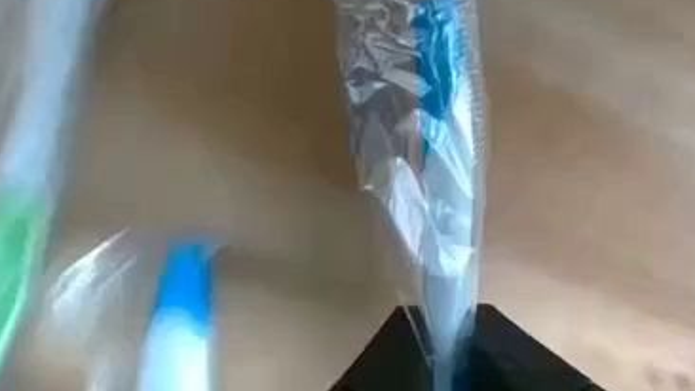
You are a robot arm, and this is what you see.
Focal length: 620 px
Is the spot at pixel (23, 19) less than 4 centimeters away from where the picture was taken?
No
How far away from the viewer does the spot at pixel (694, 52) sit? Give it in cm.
10.3 centimeters
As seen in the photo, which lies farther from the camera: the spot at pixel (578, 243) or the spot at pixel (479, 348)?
The spot at pixel (578, 243)
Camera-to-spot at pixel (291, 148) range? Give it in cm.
10.6 centimeters
